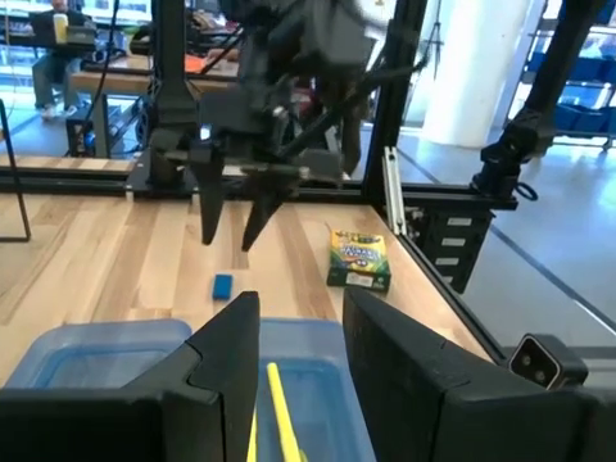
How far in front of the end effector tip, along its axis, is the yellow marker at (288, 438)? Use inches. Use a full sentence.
The fingertips would come level with the yellow marker at (288, 438) after a forward move of 6 inches.
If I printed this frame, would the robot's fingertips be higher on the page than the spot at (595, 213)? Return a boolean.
False.
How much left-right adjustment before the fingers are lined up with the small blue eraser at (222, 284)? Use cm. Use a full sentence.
The off-center distance of the small blue eraser at (222, 284) from the gripper centerline is 6 centimeters to the left.
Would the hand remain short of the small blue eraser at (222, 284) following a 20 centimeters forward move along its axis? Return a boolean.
True
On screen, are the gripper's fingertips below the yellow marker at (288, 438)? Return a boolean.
False.
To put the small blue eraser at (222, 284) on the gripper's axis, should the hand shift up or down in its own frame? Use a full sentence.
For pointing at the small blue eraser at (222, 284), the required vertical shift in the tool frame is down.
